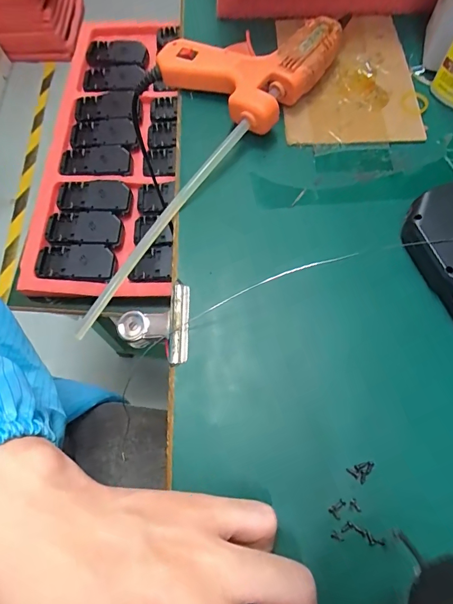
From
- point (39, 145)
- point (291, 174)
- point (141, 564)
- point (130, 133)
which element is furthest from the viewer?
point (39, 145)

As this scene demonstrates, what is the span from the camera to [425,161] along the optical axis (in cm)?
28.8

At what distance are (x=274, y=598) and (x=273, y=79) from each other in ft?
1.01

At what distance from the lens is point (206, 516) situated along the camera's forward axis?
179 mm

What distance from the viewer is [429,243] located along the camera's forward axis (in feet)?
0.78

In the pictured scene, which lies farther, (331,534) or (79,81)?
(79,81)

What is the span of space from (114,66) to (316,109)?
596 millimetres

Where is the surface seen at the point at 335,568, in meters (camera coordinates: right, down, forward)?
(0.053, 0.130, 0.195)

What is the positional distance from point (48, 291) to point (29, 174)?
0.92m

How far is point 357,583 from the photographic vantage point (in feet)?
0.63

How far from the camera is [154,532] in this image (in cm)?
16.8

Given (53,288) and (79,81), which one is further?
(79,81)

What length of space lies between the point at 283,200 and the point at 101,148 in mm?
490

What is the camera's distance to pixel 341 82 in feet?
1.03

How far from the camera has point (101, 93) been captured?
722 mm

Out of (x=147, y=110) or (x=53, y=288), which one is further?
(x=147, y=110)

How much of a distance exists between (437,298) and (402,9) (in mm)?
283

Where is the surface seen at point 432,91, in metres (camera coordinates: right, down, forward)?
(0.160, -0.164, 0.313)

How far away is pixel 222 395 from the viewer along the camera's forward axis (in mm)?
236

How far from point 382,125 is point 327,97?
0.156ft

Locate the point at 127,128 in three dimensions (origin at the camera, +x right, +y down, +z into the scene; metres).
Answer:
(-0.163, -0.286, 0.663)

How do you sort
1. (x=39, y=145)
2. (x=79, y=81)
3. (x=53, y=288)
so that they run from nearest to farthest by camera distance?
(x=53, y=288), (x=79, y=81), (x=39, y=145)

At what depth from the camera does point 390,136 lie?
296 mm
